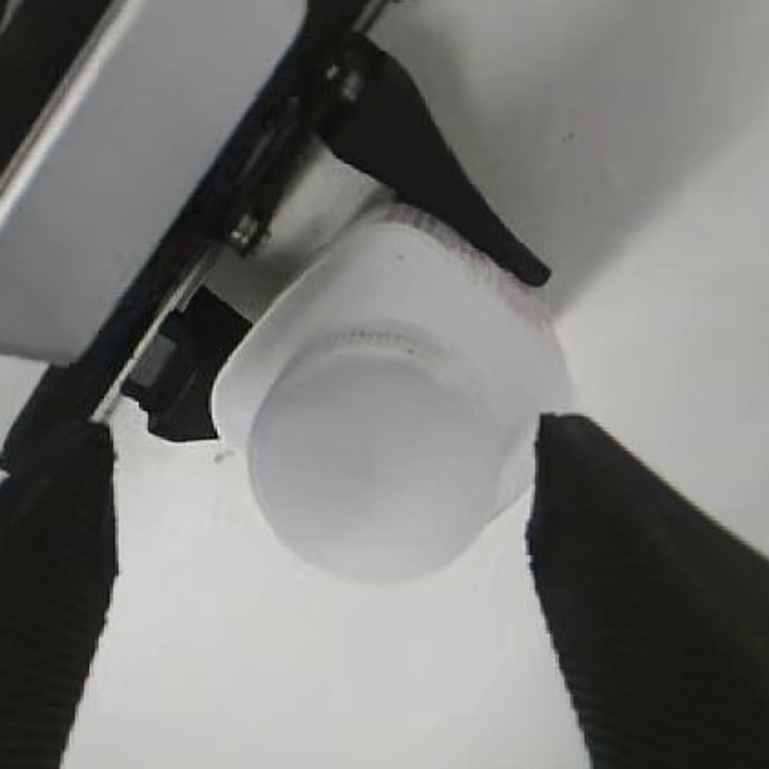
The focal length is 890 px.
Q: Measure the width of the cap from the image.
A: Approx. 3.7 cm.
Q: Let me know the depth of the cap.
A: Approx. 13.4 cm.
